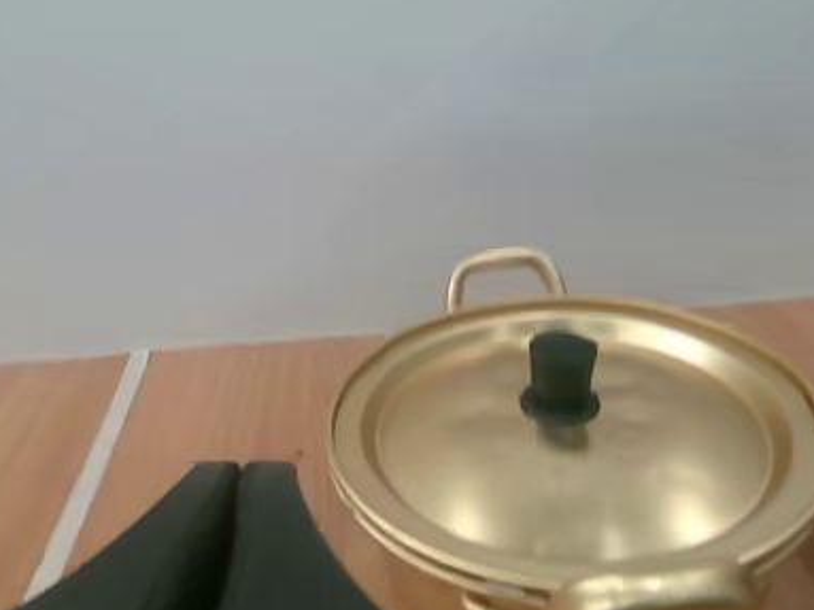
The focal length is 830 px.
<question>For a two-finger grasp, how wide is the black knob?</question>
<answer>0.020 metres</answer>
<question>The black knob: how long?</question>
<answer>0.032 metres</answer>
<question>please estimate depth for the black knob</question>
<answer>0.277 metres</answer>
